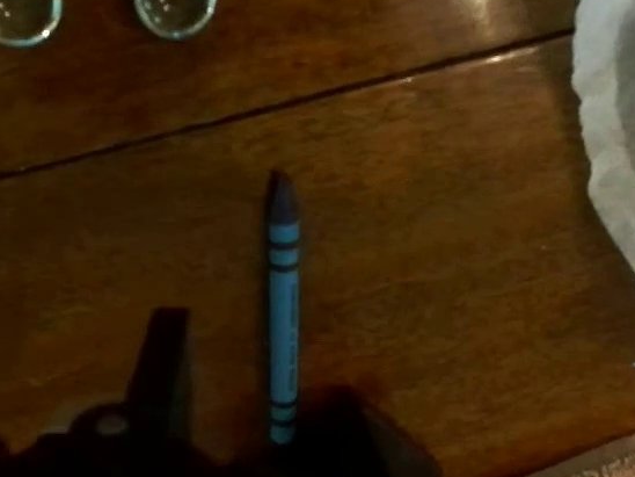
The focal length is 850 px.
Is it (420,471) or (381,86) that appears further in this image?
(420,471)

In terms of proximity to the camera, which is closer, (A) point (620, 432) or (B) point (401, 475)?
(B) point (401, 475)

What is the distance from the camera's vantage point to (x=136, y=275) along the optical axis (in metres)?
0.22

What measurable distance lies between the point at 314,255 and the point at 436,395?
2.48 inches

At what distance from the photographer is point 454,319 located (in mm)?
246

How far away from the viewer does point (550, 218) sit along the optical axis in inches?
9.38

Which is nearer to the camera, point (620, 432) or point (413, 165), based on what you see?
point (413, 165)

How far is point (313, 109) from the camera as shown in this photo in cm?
20.8

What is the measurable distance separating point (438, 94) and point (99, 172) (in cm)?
8.6

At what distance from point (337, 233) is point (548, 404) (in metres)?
0.10

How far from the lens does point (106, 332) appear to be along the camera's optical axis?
22.2 centimetres

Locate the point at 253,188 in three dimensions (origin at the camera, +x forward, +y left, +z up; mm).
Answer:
(213, 16, 13)

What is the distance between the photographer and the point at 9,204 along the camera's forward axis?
0.20 meters

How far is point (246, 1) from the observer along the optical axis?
193mm

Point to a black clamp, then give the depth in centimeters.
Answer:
(348, 471), 23.5 centimeters

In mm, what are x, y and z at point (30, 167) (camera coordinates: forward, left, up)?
(199, 69, 17)

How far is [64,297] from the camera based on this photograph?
0.21m

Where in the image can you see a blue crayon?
(284, 319)

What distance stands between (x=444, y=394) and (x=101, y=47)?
0.465 ft
